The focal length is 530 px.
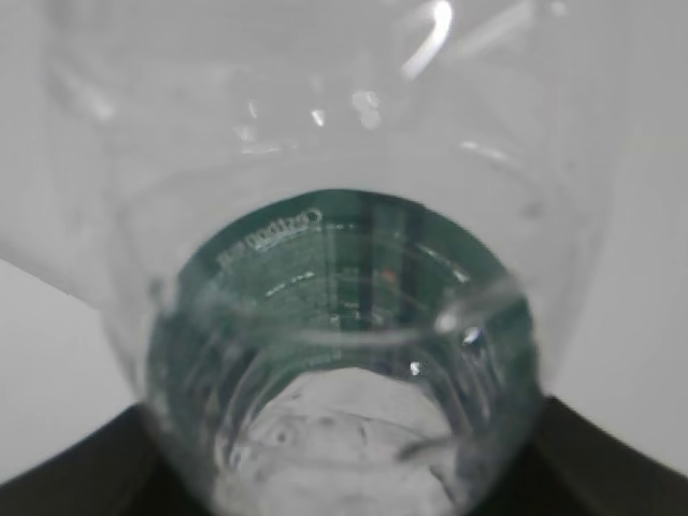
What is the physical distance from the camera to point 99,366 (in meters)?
0.385

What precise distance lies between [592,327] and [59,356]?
0.379 m

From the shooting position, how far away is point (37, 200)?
1.406ft

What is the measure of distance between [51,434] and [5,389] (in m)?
0.048

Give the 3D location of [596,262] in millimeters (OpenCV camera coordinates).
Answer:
(168, 16, 358)

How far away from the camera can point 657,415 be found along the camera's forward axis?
37.8 centimetres

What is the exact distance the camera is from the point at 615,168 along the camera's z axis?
0.342 meters

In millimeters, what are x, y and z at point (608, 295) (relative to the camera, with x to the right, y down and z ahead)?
(181, 39, 366)

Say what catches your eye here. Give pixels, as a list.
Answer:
- bottle (344, 324)

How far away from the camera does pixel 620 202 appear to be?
1.143 ft

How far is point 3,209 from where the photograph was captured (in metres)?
0.441

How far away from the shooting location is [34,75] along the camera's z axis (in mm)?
399

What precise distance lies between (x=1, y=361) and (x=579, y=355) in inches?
15.76

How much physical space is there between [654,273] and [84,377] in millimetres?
395

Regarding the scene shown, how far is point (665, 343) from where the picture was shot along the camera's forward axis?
0.365 metres
